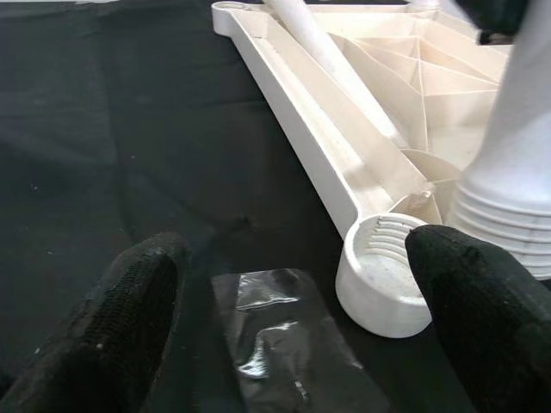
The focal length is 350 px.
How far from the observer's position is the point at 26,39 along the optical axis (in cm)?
40.2

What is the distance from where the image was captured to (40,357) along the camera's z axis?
5.7 cm

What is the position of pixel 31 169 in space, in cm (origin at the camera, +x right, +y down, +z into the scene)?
(-17.4, -2.6, 24.6)

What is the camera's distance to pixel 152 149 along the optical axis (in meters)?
0.27

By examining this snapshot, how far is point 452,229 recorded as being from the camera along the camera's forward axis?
3.53 inches

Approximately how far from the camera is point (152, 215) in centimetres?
22.1

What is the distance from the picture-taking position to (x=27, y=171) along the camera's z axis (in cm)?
24.4

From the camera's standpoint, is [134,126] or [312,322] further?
[134,126]

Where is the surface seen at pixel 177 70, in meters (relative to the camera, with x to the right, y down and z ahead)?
(-0.105, -0.142, 0.366)

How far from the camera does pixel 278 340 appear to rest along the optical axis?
168mm

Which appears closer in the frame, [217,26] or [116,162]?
[116,162]

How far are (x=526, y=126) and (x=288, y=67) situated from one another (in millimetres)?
266

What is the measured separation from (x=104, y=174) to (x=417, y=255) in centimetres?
22.4

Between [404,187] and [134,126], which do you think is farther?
[134,126]

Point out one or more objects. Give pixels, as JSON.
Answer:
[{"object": "clear plastic bag", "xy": [275, 344]}]

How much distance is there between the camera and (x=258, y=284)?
18.9cm

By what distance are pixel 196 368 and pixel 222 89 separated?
0.26 m
